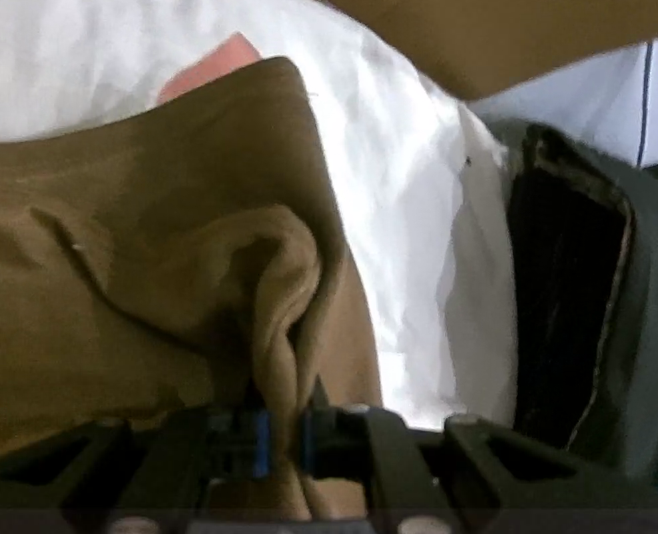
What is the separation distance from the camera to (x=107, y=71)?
0.176 meters

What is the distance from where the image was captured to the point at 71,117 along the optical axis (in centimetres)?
16.2

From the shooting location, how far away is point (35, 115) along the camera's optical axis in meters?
0.153

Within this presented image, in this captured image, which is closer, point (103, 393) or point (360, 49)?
point (103, 393)

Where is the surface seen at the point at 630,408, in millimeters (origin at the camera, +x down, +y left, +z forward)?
(74, -162, 219)

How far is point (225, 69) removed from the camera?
21.6cm

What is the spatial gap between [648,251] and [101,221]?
0.863 feet

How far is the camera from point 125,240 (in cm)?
15.7

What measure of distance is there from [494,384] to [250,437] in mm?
206

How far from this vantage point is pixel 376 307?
23.5cm

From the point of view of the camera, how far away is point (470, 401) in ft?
0.847

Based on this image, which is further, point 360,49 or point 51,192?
point 360,49

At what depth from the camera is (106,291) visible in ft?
0.494

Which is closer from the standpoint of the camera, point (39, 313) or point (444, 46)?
point (39, 313)

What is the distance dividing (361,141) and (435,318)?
0.332 ft

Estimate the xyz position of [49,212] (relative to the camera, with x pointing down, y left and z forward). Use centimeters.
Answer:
(-1.8, 9.3, 14.4)

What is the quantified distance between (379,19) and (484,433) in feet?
0.937

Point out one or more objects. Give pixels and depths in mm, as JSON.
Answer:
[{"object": "dark bag", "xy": [612, 320], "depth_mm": 223}]
